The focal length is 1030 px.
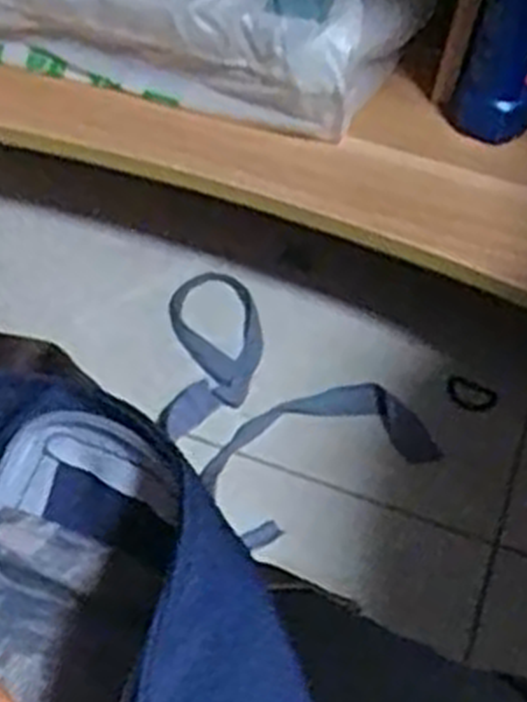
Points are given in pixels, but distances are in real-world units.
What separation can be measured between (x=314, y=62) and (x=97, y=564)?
1.919 ft

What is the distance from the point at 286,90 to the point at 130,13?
5.11 inches

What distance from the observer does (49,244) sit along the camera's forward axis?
94.0cm

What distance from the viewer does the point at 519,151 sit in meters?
0.857

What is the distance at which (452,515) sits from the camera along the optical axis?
787 millimetres

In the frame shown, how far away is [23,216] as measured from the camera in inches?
37.05

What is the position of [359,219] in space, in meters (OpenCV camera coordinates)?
(0.072, -0.097, 0.785)

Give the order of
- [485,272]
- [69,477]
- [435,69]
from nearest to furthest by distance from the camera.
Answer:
[69,477], [485,272], [435,69]

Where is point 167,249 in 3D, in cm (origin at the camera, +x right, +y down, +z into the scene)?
(-8.5, -8.8, 91.1)

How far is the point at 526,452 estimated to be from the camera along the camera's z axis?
82.2cm

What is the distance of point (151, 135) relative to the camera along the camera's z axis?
826mm

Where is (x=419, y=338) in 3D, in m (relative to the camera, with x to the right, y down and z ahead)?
(0.130, -0.009, 0.873)

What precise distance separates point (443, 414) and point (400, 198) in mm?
192

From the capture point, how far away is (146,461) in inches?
10.09

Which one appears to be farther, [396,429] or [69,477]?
[396,429]

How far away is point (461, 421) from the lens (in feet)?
2.825

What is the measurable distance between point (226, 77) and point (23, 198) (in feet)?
0.807

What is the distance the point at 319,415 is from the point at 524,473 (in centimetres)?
16.8

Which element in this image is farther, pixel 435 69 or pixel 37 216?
pixel 37 216

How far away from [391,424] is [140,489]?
0.591 meters

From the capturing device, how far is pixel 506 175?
856mm

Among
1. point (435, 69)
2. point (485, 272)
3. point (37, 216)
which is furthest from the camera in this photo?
point (37, 216)

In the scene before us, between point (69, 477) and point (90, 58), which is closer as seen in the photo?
point (69, 477)
